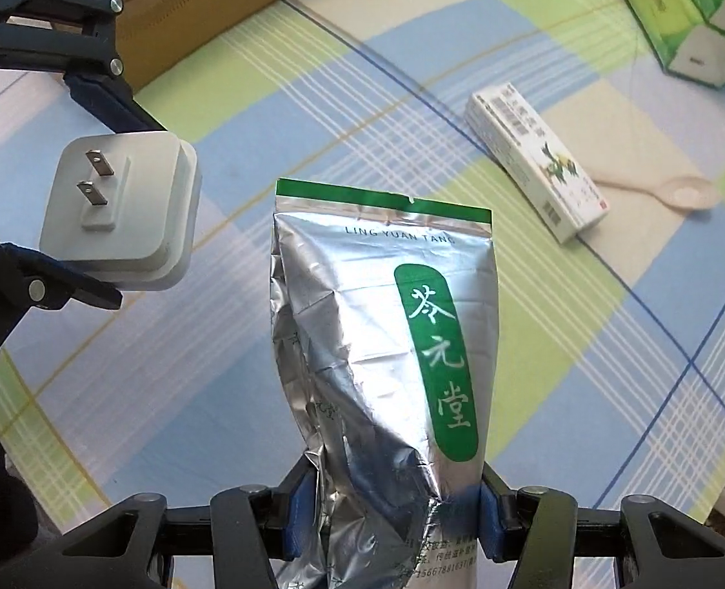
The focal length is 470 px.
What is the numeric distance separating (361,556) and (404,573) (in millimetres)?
10

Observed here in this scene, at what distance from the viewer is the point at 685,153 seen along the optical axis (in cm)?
36.3

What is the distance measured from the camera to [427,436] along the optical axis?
10.0cm

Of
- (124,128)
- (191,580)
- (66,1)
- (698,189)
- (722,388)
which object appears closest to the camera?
(66,1)

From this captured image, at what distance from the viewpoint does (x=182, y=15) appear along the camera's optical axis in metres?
0.309

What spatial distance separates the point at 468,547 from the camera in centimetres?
9.6

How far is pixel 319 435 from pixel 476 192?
25.0 centimetres

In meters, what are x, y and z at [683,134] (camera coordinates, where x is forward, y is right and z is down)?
(0.371, 0.299, -0.164)

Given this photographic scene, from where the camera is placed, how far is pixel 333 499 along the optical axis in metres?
0.104

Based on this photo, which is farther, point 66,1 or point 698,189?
point 698,189

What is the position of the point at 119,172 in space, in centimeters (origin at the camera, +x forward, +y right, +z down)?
(15.9, -8.9, -4.7)

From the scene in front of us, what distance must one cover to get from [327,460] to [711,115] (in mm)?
523

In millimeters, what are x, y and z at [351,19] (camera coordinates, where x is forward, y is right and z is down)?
(372, -13, -239)

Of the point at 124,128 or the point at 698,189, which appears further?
the point at 698,189

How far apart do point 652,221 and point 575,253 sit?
3.39 inches

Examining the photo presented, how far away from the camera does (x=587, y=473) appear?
0.262 m

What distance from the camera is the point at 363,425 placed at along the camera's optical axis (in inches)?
4.08

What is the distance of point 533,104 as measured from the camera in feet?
1.169

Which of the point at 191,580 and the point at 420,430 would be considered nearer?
the point at 420,430

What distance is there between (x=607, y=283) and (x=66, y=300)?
318mm

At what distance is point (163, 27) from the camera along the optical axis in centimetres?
30.3

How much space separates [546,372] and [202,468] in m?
0.212

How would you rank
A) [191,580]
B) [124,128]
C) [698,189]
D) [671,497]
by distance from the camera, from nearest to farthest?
[124,128], [191,580], [671,497], [698,189]
